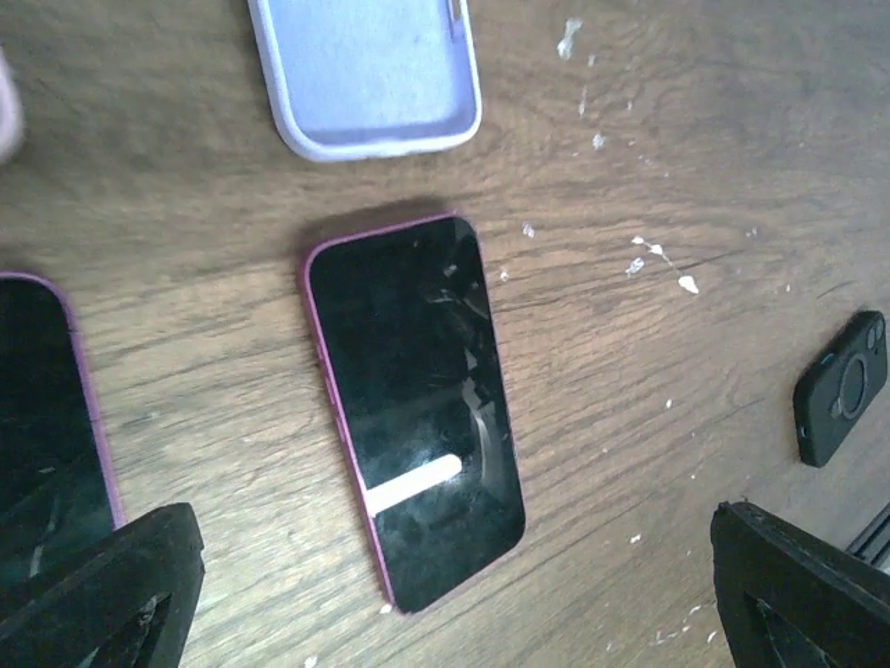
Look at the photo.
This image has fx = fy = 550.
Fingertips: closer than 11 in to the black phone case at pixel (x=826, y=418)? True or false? False.
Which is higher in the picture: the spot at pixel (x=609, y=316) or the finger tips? The spot at pixel (x=609, y=316).
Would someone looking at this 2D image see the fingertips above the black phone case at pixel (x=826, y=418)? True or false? False.
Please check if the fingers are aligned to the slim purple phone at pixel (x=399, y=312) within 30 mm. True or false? True.
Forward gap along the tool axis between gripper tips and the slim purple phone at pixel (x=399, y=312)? Approximately 0.110 m.
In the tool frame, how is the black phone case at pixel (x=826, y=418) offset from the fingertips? Right: 0.292 m; down: 0.161 m; forward: 0.283 m.
